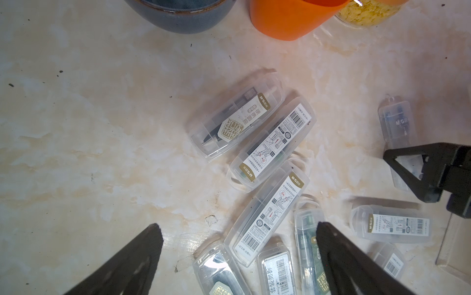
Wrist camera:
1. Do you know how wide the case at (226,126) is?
roughly 1.8 inches
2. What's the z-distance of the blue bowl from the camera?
roughly 5.7 inches
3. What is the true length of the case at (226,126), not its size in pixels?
roughly 5.1 inches
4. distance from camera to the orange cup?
roughly 7.0 inches
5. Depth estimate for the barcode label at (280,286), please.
roughly 8.0 inches
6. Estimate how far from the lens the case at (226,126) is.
roughly 7.6 inches
